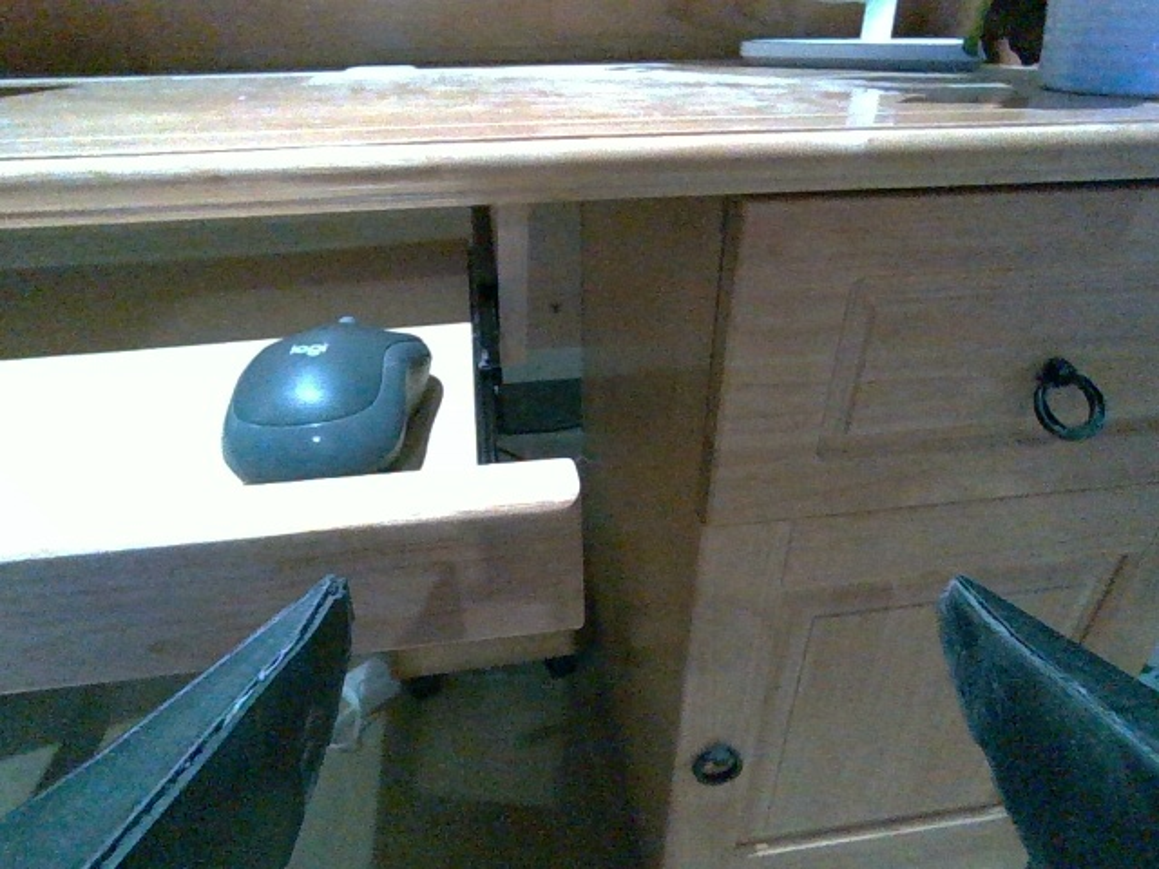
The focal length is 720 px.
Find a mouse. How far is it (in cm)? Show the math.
Location: (326, 399)
Endpoints: (229, 407), (424, 389)
Apparent size = √((424 - 229)² + (407 - 389)²) = 196 px
Real size ≈ 6.0 cm
Distance from the camera = focal length × real size / apparent size = 720 × 6.0 / 196 = 22.0 cm
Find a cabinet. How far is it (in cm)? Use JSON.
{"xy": [906, 527], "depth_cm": 46.8}
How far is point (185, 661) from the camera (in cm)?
18.6
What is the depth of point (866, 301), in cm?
37.1
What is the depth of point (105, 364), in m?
0.277
